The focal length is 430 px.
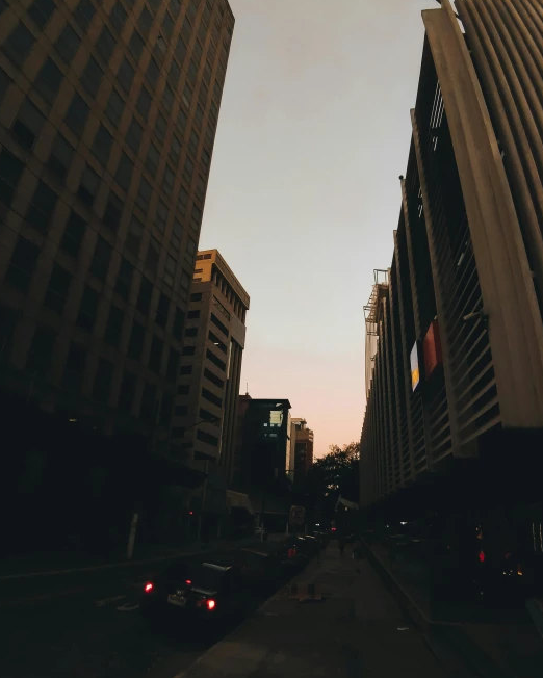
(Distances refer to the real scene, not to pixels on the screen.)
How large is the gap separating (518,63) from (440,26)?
11.2 feet

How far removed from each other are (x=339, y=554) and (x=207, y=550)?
41.1 feet

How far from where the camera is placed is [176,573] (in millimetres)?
9971

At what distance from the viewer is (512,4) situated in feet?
54.4

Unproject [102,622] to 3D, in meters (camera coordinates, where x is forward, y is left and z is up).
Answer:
(10.13, 4.04, -6.76)

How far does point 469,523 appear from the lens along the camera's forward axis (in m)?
22.3

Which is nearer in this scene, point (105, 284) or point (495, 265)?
point (495, 265)

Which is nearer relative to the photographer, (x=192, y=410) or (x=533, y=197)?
(x=533, y=197)

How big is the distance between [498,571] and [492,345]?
11.3m

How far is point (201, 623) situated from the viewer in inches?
351

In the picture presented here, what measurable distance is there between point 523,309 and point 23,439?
24271 millimetres

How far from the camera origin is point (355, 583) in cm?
2000

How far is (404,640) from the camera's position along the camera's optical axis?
9.72m

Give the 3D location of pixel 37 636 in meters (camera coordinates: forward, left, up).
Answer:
(8.43, 4.65, -5.93)

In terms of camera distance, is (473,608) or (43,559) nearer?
(473,608)

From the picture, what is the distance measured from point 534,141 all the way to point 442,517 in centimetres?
2609

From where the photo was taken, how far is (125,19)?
114ft

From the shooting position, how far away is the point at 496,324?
33.8 ft

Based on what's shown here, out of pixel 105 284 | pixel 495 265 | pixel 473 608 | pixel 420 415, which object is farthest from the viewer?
pixel 105 284

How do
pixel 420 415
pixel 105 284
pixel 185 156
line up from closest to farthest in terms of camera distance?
pixel 420 415, pixel 105 284, pixel 185 156

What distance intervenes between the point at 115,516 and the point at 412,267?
2760cm

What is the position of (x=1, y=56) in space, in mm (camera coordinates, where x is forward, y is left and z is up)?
(23537, 14945, 15624)

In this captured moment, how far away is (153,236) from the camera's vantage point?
3803cm
